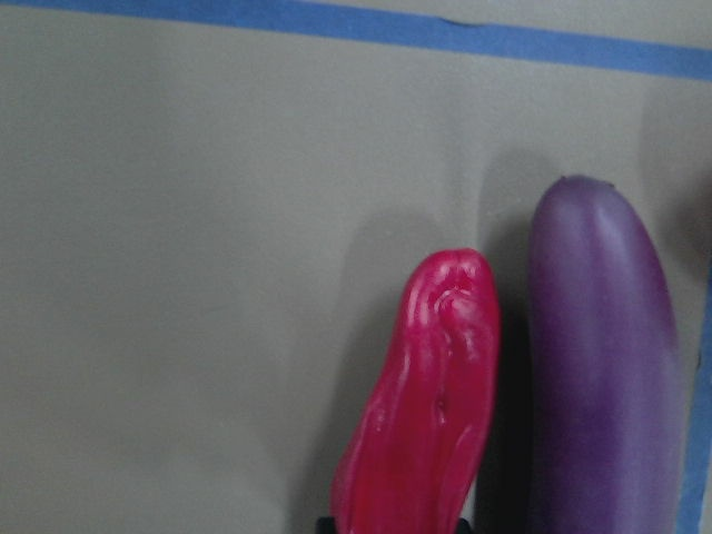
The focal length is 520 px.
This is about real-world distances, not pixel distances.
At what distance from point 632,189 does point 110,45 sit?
6.74 inches

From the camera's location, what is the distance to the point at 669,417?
142 millimetres

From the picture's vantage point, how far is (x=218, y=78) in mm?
158

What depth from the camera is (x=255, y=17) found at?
15.7cm

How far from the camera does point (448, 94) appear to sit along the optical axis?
0.537ft

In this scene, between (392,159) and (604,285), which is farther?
(392,159)

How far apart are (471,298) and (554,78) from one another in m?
0.08

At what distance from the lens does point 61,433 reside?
0.16 metres

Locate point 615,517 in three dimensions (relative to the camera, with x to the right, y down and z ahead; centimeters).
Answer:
(7.1, 6.8, 14.1)

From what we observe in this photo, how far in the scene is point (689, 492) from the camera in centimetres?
18.1

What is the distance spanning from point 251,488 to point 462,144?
13.1 centimetres

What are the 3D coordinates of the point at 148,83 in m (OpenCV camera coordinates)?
(-0.063, -0.056, 0.156)

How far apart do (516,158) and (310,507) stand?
13.3 cm

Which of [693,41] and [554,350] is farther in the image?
[693,41]

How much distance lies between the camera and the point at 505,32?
0.537ft

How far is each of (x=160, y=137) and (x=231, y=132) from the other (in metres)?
0.02

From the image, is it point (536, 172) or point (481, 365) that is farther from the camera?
point (536, 172)

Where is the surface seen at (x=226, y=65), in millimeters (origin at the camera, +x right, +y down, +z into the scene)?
(-40, -62, 158)

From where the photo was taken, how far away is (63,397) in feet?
0.53

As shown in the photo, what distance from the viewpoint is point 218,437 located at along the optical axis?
16.6 cm
